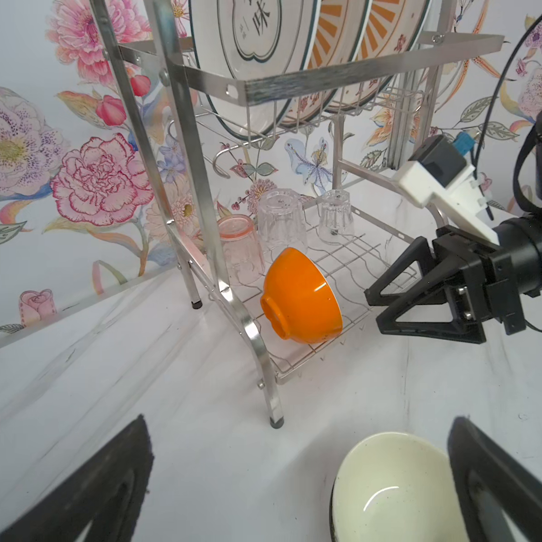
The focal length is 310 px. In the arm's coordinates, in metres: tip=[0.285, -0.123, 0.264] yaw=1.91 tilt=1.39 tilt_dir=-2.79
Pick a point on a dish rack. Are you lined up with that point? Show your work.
Dish rack: at (402, 64)
Where the gripper would land if it went straight down: below the picture
Error right in the picture ≈ 0.077 m
Error up in the picture ≈ 0.207 m
Picture right, in the arm's axes = (cos(yaw), sin(yaw)) = (cos(1.91), sin(1.91)) = (-0.333, 0.943)
Picture up, in the arm's axes = (-sin(yaw), cos(yaw)) = (-0.943, -0.333)
Move = error right × picture right + error up × picture up = 0.077 × (-0.333, 0.943) + 0.207 × (-0.943, -0.333) = (-0.221, 0.004) m
Target = tip + move = (0.285, -0.123) + (-0.221, 0.004) = (0.064, -0.119) m
Distance to move = √((-0.221)² + 0.004²) = 0.221 m
Lined up (within 0.02 m)? 0.221 ≥ 0.02, so no
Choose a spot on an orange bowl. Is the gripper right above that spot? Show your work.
Orange bowl: at (300, 303)
Where the gripper would land if it went straight down: below the picture
Error right in the picture ≈ -0.001 m
Error up in the picture ≈ 0.184 m
Picture right, in the arm's axes = (cos(yaw), sin(yaw)) = (cos(1.91), sin(1.91)) = (-0.333, 0.943)
Picture up, in the arm's axes = (-sin(yaw), cos(yaw)) = (-0.943, -0.333)
Move = error right × picture right + error up × picture up = -0.001 × (-0.333, 0.943) + 0.184 × (-0.943, -0.333) = (-0.173, -0.062) m
Target = tip + move = (0.285, -0.123) + (-0.173, -0.062) = (0.112, -0.185) m
Distance to move = √((-0.173)² + (-0.062)²) = 0.184 m
Lined up (within 0.02 m)? 0.184 ≥ 0.02, so no
